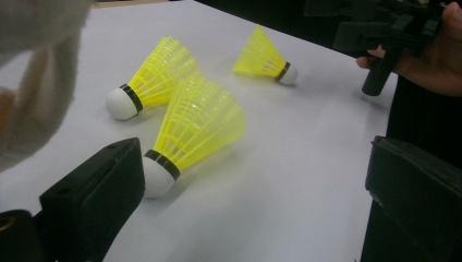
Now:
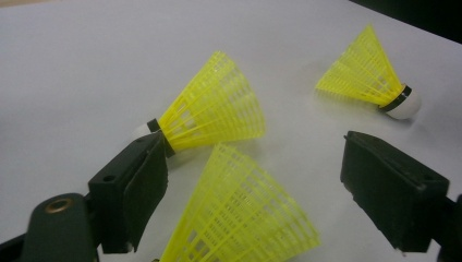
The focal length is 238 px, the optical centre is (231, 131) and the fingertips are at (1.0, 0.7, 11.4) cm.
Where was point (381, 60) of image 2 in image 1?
[269, 46]
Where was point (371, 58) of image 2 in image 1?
[262, 44]
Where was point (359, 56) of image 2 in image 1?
[255, 43]
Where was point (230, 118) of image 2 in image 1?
[180, 77]
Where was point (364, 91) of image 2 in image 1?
[263, 66]
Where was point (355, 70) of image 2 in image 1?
[255, 52]
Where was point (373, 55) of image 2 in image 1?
[263, 42]
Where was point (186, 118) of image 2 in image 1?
[150, 79]
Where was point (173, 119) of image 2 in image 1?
[140, 82]
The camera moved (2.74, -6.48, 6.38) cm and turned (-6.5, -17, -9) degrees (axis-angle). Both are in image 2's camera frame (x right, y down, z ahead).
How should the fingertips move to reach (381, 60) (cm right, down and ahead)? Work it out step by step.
In image 1: (269, 46)
Lens distortion: small
Without the rotation = (269, 46) rotated by (6.5, 17, 9) degrees = (370, 17)
Disparity in y = 17 − 60 = -43 px
Pixels from centre = 17 − 131 = -114 px
Depth = (focal length × move down − pixels from centre × move ahead) / disparity = (238 × (-6.48) − (-114) × 6.38) / (-43) = (-1542.24 − (-727.32)) / (-43) = -814.92 / (-43) = 19.0 cm
Right of the camera ≈ 12.2 cm
Down from the camera ≈ -5.7 cm
From the fingertips = (right, down, depth) − fingertips = (12.2, -5.7, 19.0) − (1.0, 0.7, 11.4) = (11.2, -6.4, 7.6) cm
Between the fingers? no
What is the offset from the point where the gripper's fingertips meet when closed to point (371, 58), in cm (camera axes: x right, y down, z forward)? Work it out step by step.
In image 1: (262, 44)
Lens distortion: small
Without the rotation = (262, 44) rotated by (6.5, 17, 9) degrees = (361, 14)
Disparity in y = 14 − 58 = -44 px
Pixels from centre = 14 − 131 = -117 px
Depth = (focal length × move down − pixels from centre × move ahead) / disparity = (238 × (-6.48) − (-117) × 6.38) / (-44) = (-1542.24 − (-746.46)) / (-44) = -795.78 / (-44) = 18.1 cm
Right of the camera = (x − centre x) × depth / focal length = (371 − 231) × 18.1 / 238 = 10.6 cm
Down from the camera = (y − centre y) × depth / focal length = (58 − 131) × 18.1 / 238 = -5.6 cm
From the fingertips = (right, down, depth) − fingertips = (10.6, -5.6, 18.1) − (1.0, 0.7, 11.4) = (9.6, -6.3, 6.7) cm
Between the fingers? no
